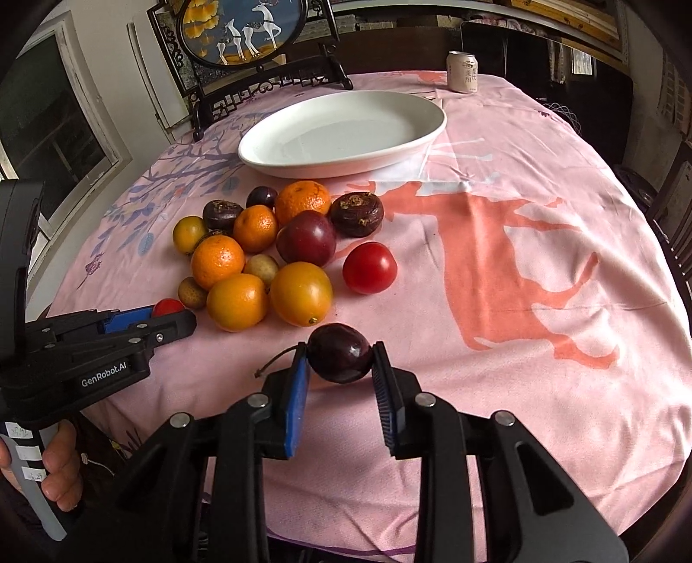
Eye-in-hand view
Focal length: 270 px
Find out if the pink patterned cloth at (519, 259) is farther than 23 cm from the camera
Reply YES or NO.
NO
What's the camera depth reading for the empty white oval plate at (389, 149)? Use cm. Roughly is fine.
around 20 cm
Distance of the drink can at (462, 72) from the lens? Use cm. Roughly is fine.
around 35 cm
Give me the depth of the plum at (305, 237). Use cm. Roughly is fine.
around 16 cm
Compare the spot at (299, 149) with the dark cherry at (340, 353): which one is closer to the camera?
the dark cherry at (340, 353)
